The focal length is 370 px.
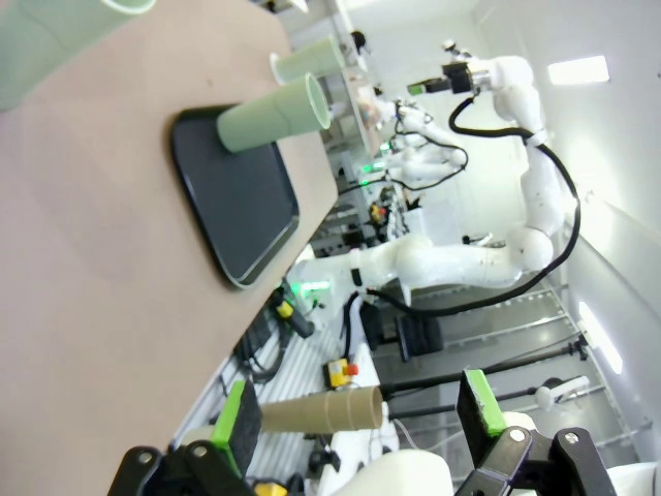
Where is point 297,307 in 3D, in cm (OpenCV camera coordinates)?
(-8.4, 13.9, 96.9)

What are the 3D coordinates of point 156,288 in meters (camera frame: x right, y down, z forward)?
(-0.183, 0.037, 0.366)

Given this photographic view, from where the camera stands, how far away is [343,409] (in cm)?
67.9

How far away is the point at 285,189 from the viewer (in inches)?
29.76

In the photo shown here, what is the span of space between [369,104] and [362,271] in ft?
4.811

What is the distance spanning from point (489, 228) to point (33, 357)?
5390 mm

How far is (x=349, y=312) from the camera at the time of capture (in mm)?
1160

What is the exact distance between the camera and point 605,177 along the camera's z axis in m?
2.773

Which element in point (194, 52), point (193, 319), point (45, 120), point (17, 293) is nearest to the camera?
point (17, 293)

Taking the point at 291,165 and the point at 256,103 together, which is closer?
the point at 256,103

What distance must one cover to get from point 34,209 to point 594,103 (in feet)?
12.465

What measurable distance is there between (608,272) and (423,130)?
2516 mm

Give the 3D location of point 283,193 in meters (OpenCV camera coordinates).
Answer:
(-0.094, -0.121, 0.745)

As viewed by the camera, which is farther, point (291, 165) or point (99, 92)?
point (291, 165)

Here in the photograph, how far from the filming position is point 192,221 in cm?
45.0

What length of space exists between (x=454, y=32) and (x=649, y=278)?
395.8cm

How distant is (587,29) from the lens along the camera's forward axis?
7.469ft

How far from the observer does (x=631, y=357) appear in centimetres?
264.7

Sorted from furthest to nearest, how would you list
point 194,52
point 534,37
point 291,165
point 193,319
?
1. point 534,37
2. point 291,165
3. point 194,52
4. point 193,319

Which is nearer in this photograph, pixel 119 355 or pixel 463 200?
pixel 119 355

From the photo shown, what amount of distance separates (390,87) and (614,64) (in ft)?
10.257

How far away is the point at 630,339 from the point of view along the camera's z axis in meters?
2.666

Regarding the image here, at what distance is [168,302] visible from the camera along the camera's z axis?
0.381m
